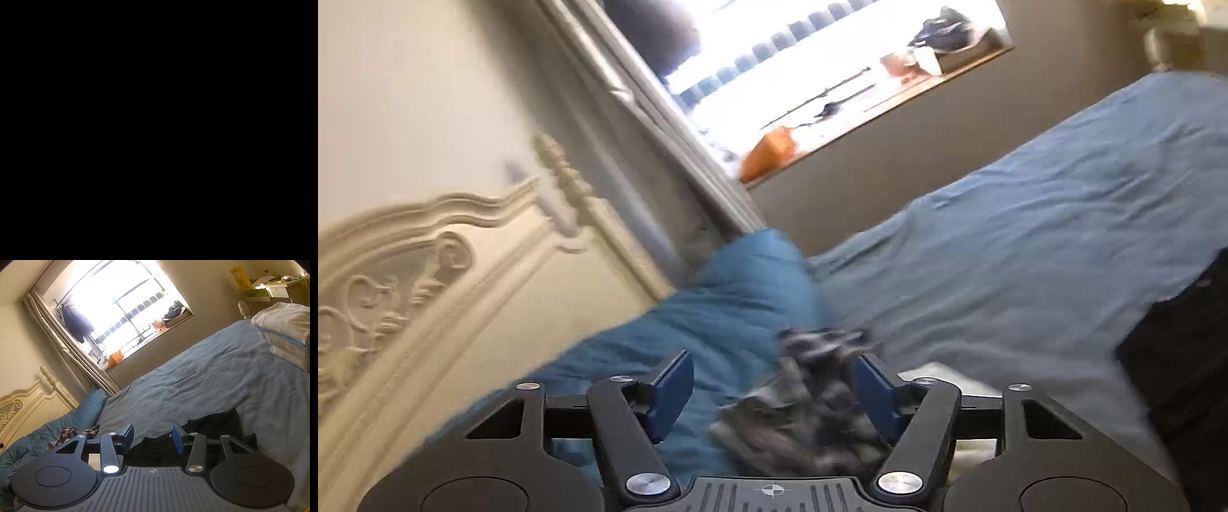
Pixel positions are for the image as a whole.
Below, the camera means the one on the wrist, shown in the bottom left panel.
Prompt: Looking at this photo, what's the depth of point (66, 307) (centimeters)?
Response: 162.4 cm

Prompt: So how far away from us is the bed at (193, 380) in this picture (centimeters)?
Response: 66.2 cm

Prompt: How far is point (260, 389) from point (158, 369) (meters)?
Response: 0.810 m

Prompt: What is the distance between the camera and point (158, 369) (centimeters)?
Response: 110.1 cm

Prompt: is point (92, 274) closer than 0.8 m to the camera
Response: No

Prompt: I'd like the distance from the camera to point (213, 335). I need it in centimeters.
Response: 96.0 cm

